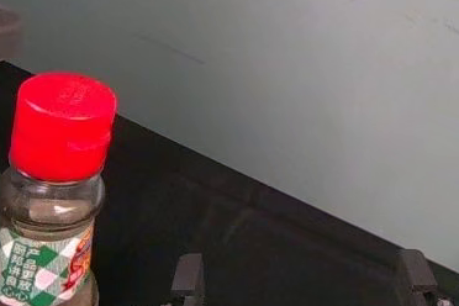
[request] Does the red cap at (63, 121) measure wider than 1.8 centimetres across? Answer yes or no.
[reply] Yes.
